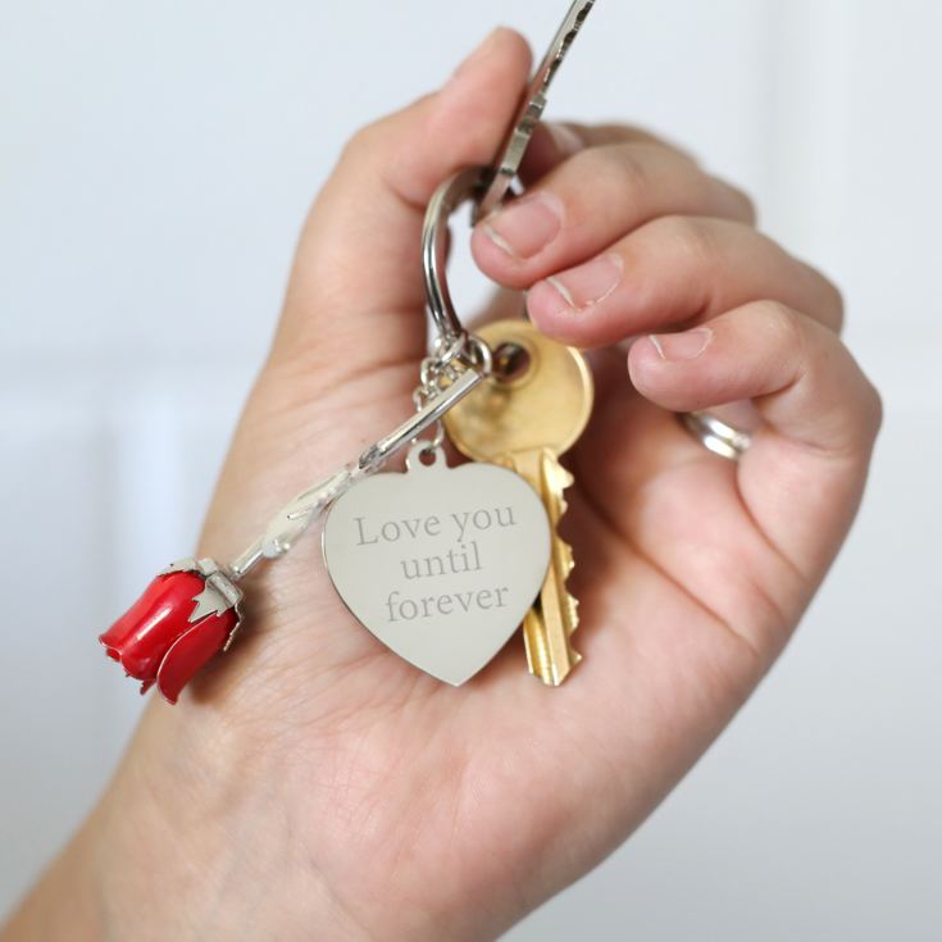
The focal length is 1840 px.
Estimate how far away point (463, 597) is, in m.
0.257
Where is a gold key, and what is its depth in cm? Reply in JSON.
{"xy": [532, 449], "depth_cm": 27.2}
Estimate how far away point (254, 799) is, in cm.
26.8
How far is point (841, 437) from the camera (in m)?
0.271
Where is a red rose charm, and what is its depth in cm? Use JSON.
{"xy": [176, 626], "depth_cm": 24.8}
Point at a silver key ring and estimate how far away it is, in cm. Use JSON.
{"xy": [440, 250], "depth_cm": 26.5}
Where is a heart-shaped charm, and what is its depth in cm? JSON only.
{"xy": [438, 560], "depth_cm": 25.7}
